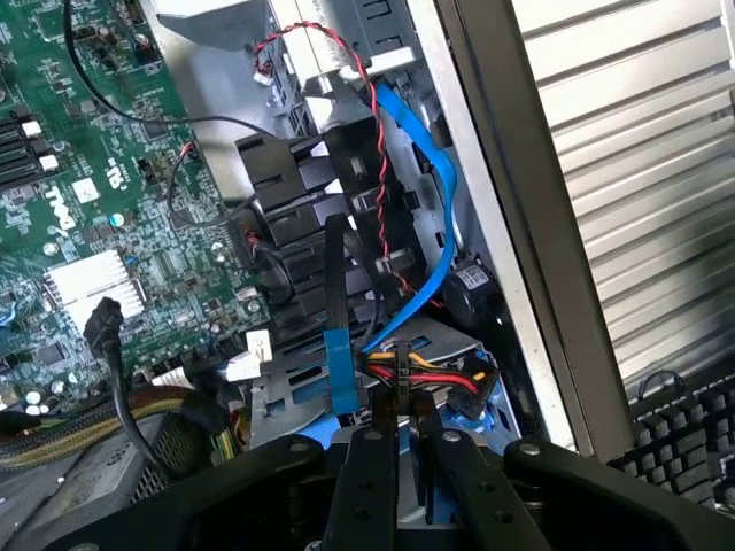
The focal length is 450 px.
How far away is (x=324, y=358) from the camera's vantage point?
25.3 centimetres

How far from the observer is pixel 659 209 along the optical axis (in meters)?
0.414

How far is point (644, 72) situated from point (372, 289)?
0.335 metres

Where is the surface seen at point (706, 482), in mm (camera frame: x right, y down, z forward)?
(309, 184, 407)

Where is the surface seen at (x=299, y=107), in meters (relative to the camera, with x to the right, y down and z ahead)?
(-0.039, -0.099, 0.258)

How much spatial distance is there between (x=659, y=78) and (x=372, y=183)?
0.323 metres

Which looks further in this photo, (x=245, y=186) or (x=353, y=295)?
(x=245, y=186)

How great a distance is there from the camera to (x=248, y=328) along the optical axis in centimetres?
31.4

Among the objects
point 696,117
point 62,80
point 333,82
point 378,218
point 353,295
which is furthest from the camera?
point 696,117

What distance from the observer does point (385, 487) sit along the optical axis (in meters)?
0.083

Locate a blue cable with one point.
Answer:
(447, 179)

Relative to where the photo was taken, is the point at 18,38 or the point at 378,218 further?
the point at 18,38

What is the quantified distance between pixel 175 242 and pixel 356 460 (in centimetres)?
24.7

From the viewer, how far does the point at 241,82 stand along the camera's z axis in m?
0.307

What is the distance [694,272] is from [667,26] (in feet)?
0.732

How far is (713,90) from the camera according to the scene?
0.405 meters

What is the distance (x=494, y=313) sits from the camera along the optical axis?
0.684 ft

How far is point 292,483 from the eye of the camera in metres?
0.095
